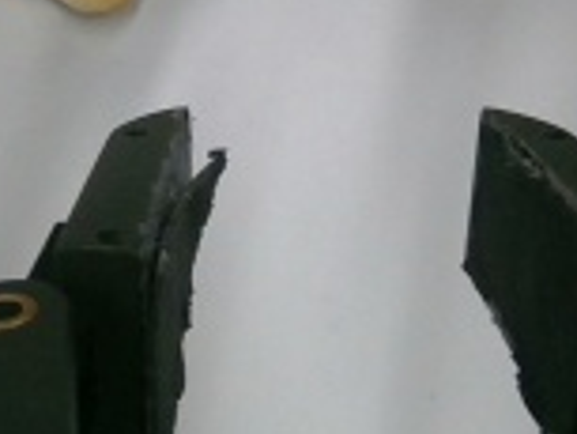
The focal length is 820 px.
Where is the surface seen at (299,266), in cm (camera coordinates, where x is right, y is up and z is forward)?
(0.3, -1.3, 23.1)

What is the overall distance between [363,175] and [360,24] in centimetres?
5.2

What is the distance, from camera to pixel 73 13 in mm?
250

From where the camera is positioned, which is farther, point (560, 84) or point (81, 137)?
point (560, 84)

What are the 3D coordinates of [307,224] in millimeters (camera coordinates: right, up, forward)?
(5, -2, 235)

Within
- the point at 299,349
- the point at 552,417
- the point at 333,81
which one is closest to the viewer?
the point at 552,417

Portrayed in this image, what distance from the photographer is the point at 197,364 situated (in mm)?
219

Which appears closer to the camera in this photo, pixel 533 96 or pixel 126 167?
pixel 126 167

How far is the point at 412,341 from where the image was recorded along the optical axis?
0.228 m

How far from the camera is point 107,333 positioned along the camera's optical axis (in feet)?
0.251

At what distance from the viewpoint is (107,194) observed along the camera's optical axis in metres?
0.083

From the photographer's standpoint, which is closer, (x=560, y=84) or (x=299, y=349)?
(x=299, y=349)

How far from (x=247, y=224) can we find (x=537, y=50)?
0.112 metres

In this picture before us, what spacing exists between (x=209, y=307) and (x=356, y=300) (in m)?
0.040

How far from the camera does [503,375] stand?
0.745ft

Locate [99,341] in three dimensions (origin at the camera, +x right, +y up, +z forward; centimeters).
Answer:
(-1.7, -1.1, 7.7)

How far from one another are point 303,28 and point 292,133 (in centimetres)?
3.8

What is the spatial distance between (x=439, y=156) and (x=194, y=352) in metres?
0.092

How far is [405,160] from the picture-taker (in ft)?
0.805

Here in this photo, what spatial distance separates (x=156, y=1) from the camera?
255 mm

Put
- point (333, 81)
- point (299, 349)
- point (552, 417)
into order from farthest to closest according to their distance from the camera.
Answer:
point (333, 81) → point (299, 349) → point (552, 417)

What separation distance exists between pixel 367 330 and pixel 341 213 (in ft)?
0.111

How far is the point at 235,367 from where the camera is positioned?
0.722 feet
